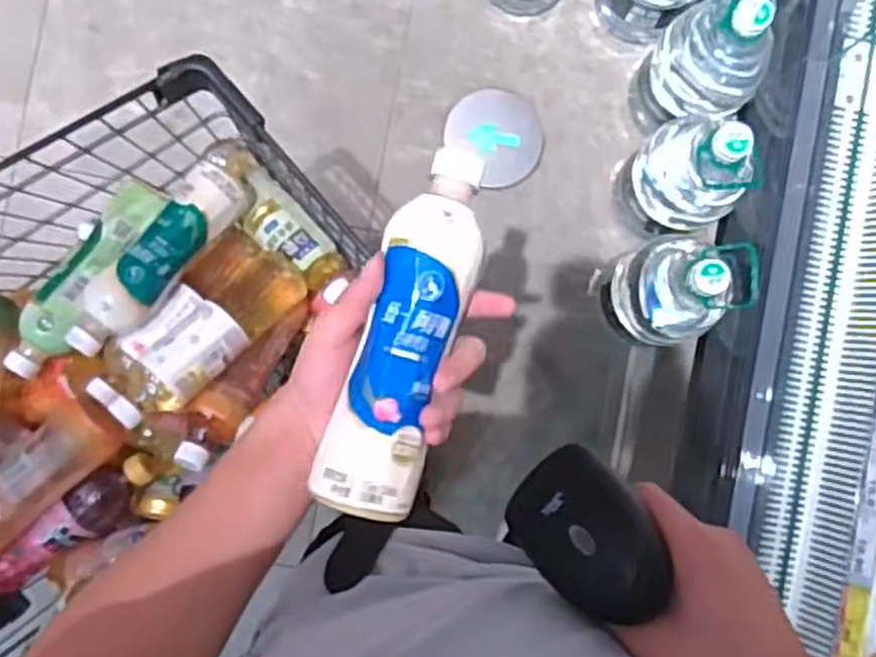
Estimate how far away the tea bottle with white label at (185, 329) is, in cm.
79.9
